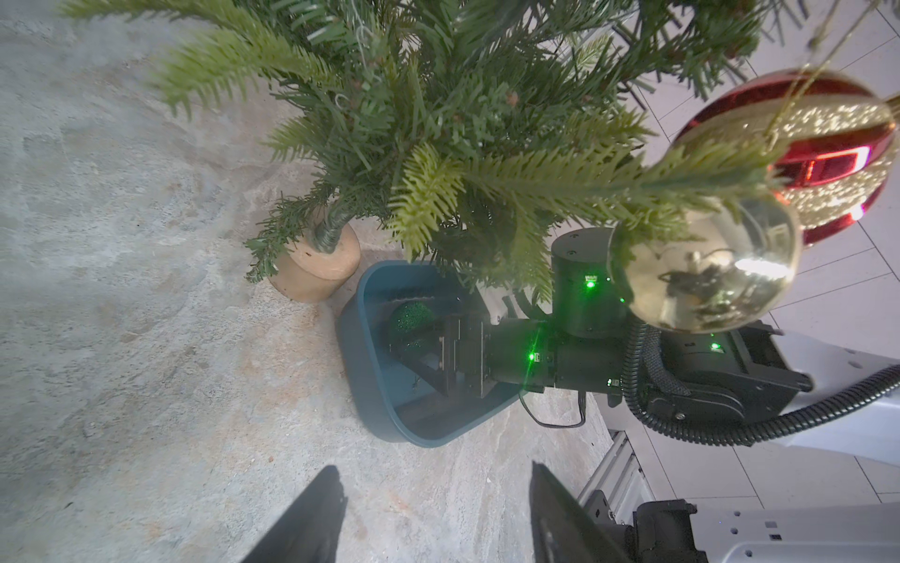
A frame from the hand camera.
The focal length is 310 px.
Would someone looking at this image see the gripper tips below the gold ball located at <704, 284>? yes
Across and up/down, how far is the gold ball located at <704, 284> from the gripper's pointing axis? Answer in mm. 88 mm right, then 43 mm up
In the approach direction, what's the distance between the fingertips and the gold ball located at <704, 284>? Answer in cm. 3.2 cm
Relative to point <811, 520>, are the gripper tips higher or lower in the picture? higher
